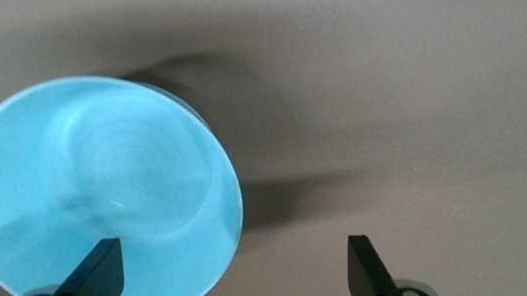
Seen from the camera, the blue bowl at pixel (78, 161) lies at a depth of 8.0 inches.
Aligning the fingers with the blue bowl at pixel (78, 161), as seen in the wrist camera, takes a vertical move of 1.0 inches up.
